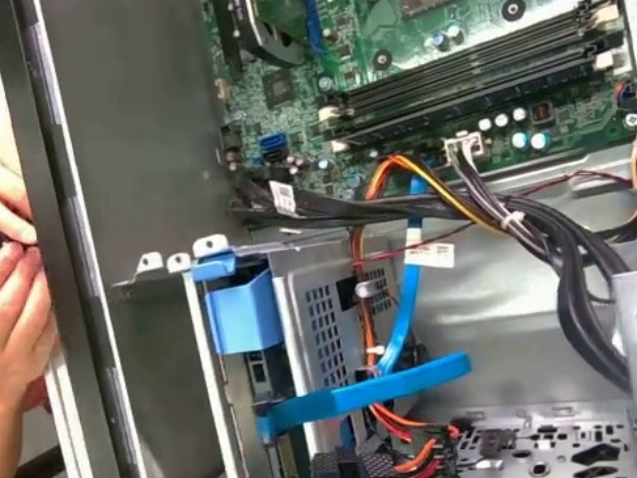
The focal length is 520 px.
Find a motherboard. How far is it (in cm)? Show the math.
Location: (352, 60)
Opposite edges: (217, 77), (636, 77)
Span in pixels = 636 - 217 = 419 px
Real span ≈ 25.5 cm
Distance from the camera = focal length × real span / span in pixels = 520 × 25.5 / 419 = 31.6 cm
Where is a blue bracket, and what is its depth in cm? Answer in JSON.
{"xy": [326, 402], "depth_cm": 16.1}
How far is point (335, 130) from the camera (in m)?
0.312
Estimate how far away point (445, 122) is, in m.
0.291
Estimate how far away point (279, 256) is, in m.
0.217
